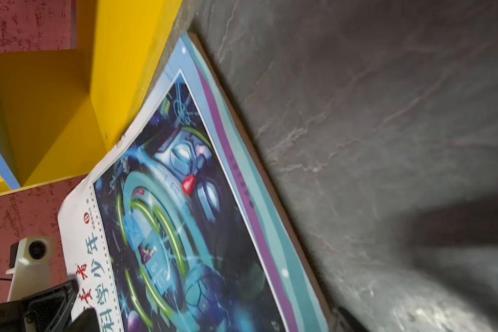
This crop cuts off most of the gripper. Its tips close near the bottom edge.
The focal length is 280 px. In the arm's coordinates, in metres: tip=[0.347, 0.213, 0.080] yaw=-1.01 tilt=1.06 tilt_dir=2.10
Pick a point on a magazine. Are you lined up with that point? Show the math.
Magazine: at (188, 266)
Spot straight below the gripper: (332, 256)
Error right in the picture ≈ -0.077 m
Error up in the picture ≈ -0.052 m
Picture right, in the arm's axes = (cos(yaw), sin(yaw)) = (cos(-1.01), sin(-1.01)) = (0.532, -0.847)
Picture up, in the arm's axes = (-sin(yaw), cos(yaw)) = (0.847, 0.532)
Move = error right * picture right + error up * picture up = -0.077 * (0.532, -0.847) + (-0.052) * (0.847, 0.532) = (-0.085, 0.038) m
Target = tip + move = (0.347, 0.213) + (-0.085, 0.038) = (0.262, 0.251) m
Distance to move = sqrt((-0.085)^2 + 0.038^2) = 0.093 m
Lined up (within 0.02 m)? 0.093 >= 0.02, so no
